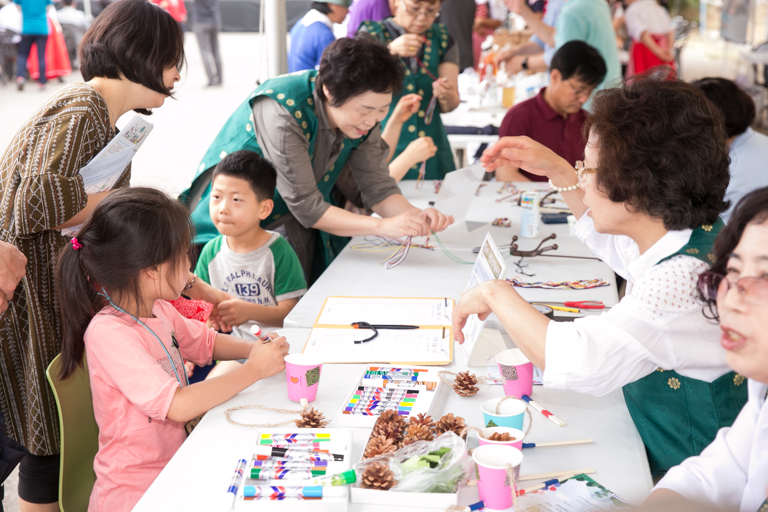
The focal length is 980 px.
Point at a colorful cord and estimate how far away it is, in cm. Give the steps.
Position in the image: (560, 284)
Opposite edges: (507, 282), (609, 284)
Apparent size = sqrt((609 - 507)^2 + (284 - 282)^2) = 102 px
Actual size ≈ 25.3 cm
Distance = focal length * actual size / apparent size = 980 * 25.3 / 102 = 243.1 cm
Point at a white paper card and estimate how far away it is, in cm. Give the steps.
Position in the image: (379, 345)
Opposite edges: (305, 345), (449, 345)
Apparent size = 449 - 305 = 144 px
Actual size ≈ 30.3 cm
Distance = focal length * actual size / apparent size = 980 * 30.3 / 144 = 206.2 cm
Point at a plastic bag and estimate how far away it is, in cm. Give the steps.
Position in the image: (427, 474)
Opposite edges: (355, 471), (473, 462)
Apparent size = sqrt((473 - 355)^2 + (471 - 462)^2) = 118 px
Actual size ≈ 19.1 cm
Distance = focal length * actual size / apparent size = 980 * 19.1 / 118 = 158.6 cm
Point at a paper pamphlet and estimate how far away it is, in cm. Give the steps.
Position in the image: (387, 342)
Opposite edges: (310, 332), (452, 329)
Apparent size = sqrt((452 - 310)^2 + (332 - 329)^2) = 142 px
Actual size ≈ 30.6 cm
Distance = focal length * actual size / apparent size = 980 * 30.6 / 142 = 211.2 cm
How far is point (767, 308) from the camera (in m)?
1.450
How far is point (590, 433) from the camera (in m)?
1.759
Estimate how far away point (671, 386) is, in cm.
174.4
